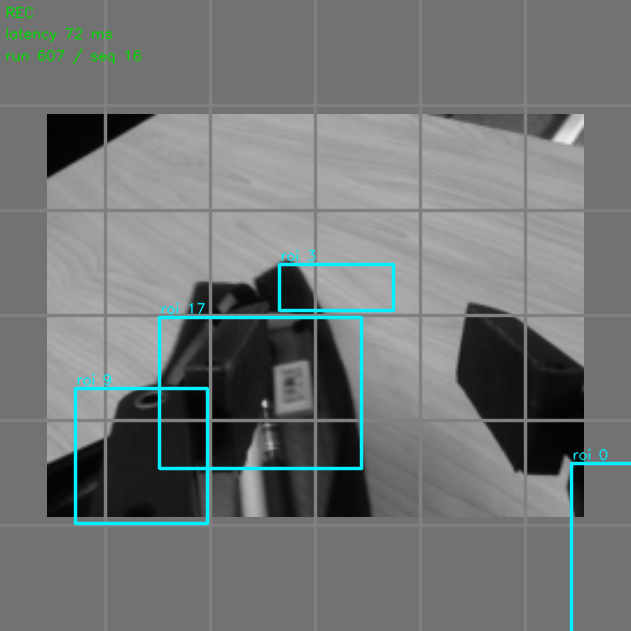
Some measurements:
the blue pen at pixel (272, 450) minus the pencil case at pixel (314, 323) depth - 2.7 cm.
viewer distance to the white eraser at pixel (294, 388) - 22.4 cm.
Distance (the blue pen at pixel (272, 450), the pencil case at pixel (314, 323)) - 8.0 cm.
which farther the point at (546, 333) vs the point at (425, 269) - The point at (425, 269).
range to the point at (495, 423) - 8.3 cm.
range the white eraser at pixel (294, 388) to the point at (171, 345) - 10.4 cm.
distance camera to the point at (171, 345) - 26.9 cm.
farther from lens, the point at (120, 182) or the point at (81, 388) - The point at (120, 182).
